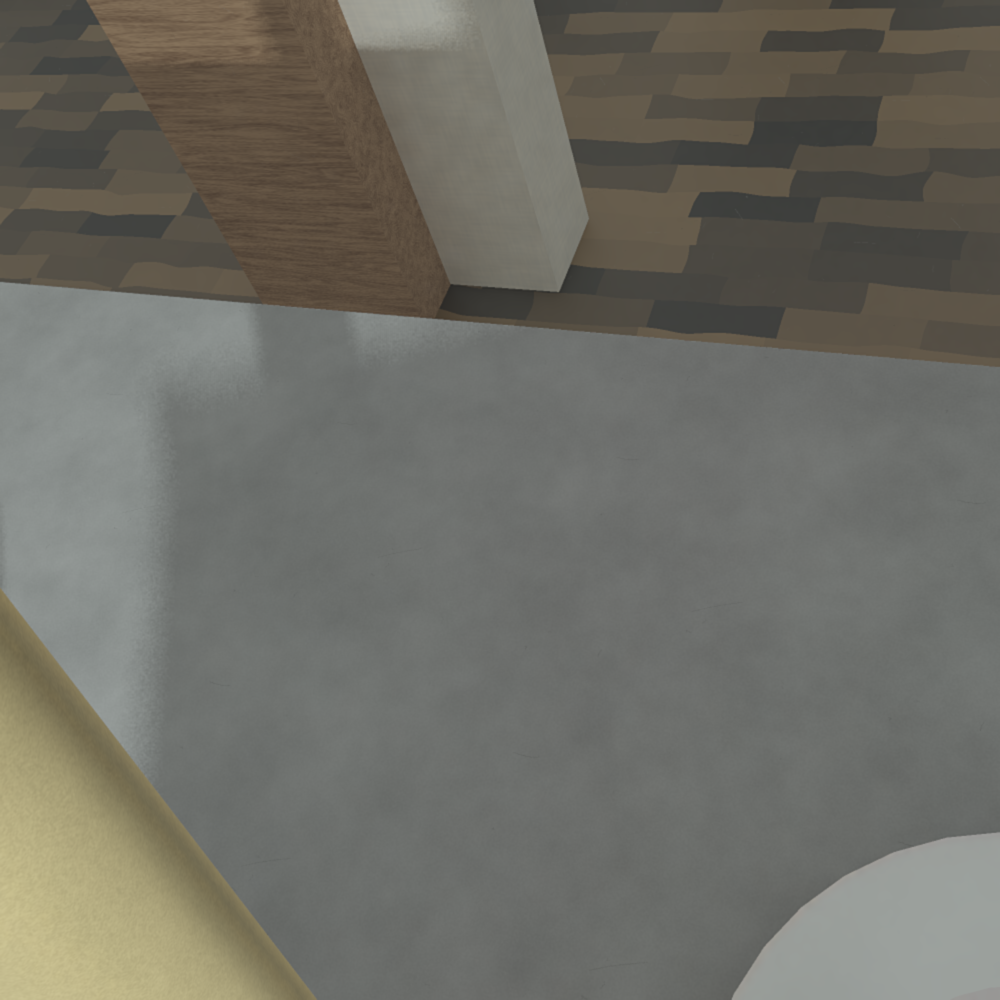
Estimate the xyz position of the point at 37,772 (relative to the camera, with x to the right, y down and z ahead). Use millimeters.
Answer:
(-53, 31, 139)

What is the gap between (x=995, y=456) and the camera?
52.2 cm

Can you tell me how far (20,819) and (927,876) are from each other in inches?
13.93

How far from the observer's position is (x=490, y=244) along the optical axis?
1860mm

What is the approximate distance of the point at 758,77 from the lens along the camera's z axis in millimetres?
2081

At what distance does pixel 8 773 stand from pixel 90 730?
0.061 ft

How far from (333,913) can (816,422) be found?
0.299 metres

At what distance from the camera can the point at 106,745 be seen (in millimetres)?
159

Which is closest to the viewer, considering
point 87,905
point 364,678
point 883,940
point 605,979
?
point 87,905

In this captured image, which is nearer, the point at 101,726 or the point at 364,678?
the point at 101,726

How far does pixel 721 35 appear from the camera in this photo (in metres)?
2.172

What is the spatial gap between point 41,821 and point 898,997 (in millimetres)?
348

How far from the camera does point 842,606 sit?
50.0cm

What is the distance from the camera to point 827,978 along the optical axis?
40.8cm

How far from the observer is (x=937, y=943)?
409 millimetres

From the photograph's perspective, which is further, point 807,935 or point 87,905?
point 807,935

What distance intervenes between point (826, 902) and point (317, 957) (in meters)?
0.195

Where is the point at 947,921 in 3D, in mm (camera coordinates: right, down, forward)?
(151, 142, 410)

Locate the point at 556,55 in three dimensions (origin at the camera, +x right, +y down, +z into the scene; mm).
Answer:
(105, -829, 2262)

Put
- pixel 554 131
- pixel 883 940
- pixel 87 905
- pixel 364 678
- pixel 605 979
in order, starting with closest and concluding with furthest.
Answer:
pixel 87 905, pixel 883 940, pixel 605 979, pixel 364 678, pixel 554 131

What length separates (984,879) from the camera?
41.1cm

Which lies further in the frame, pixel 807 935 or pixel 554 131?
pixel 554 131

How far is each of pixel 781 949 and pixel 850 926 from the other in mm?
25
